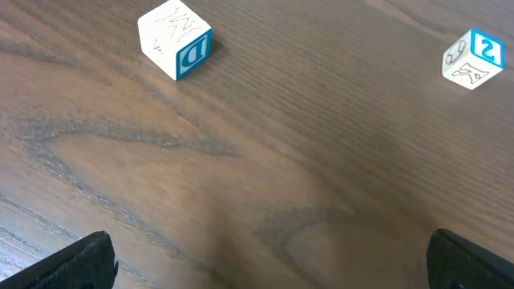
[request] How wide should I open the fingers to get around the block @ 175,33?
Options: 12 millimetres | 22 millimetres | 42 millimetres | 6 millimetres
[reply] 42 millimetres
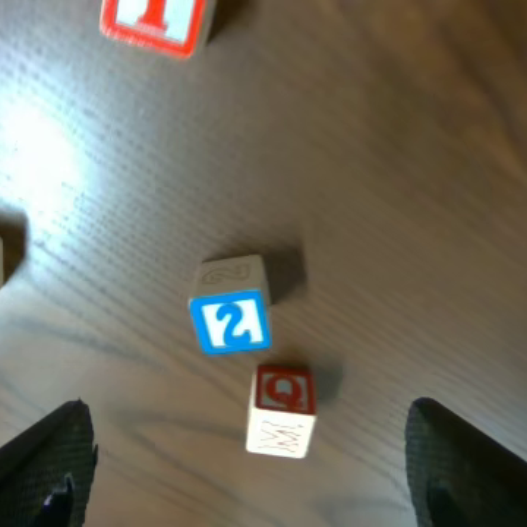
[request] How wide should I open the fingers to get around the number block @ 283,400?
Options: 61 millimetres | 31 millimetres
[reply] 31 millimetres
